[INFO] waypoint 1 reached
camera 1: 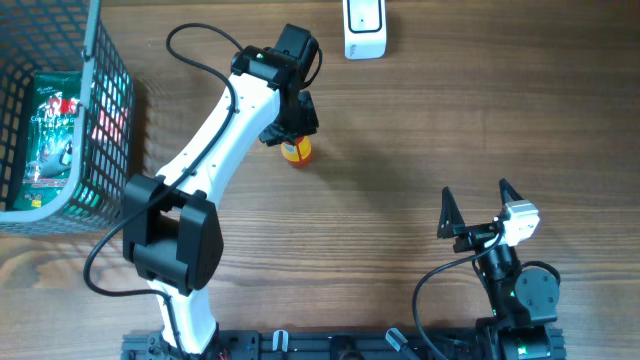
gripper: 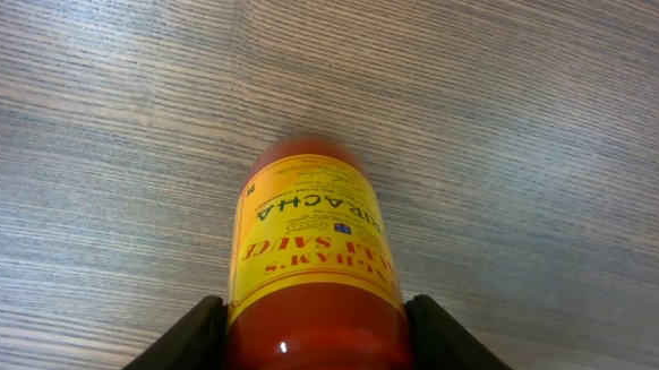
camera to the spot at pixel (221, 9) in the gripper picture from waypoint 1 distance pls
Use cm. about 17.2 cm
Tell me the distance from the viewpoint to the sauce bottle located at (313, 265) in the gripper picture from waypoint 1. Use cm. about 9.2 cm
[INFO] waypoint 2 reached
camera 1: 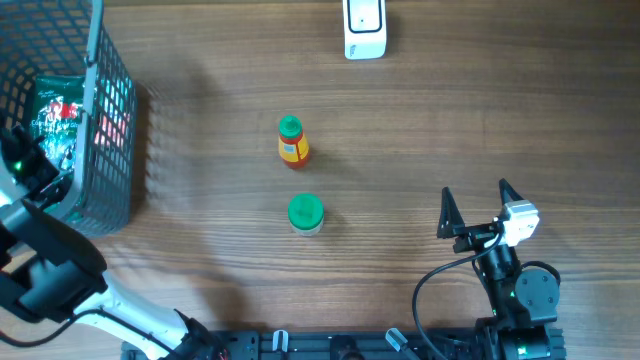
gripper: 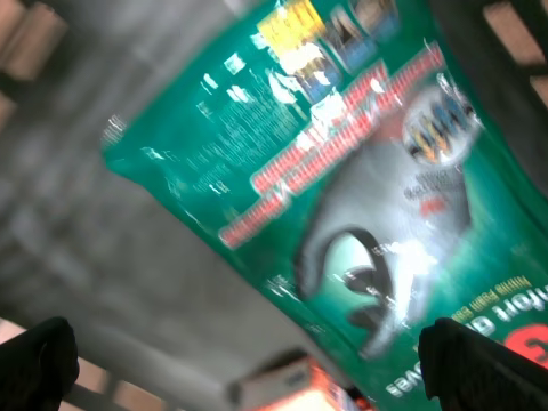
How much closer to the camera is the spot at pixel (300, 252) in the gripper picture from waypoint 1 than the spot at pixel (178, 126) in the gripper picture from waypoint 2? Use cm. 5.9 cm
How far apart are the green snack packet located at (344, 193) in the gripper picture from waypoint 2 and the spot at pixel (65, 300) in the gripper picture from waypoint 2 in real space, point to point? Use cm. about 14.8 cm
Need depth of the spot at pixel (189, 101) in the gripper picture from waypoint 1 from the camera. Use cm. about 18.3 cm
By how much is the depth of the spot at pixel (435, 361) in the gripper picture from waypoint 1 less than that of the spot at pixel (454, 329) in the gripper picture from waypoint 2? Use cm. 2.6 cm
